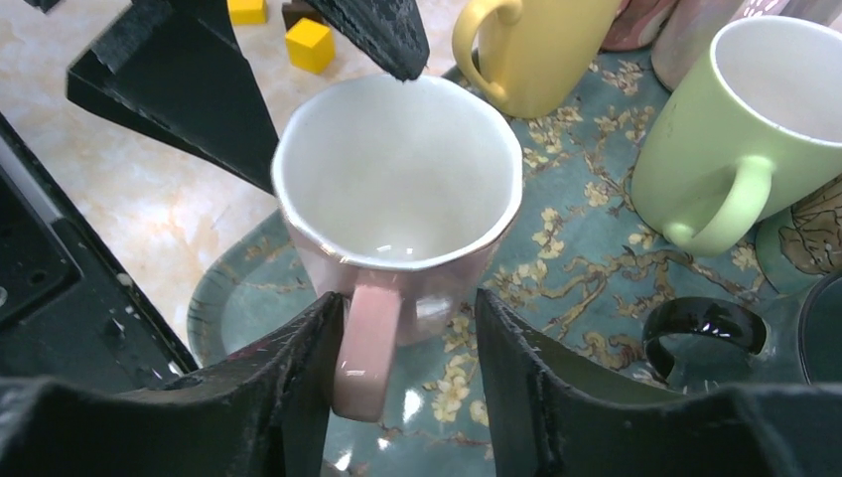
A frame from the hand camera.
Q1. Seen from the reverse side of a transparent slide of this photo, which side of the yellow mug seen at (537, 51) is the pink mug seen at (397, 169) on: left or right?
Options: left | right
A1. right

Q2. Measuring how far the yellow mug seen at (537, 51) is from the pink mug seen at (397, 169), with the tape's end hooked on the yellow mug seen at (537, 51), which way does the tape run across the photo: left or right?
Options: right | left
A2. left

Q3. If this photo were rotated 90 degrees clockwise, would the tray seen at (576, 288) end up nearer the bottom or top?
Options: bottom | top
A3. bottom

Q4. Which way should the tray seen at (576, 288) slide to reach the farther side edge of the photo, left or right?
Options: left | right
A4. left

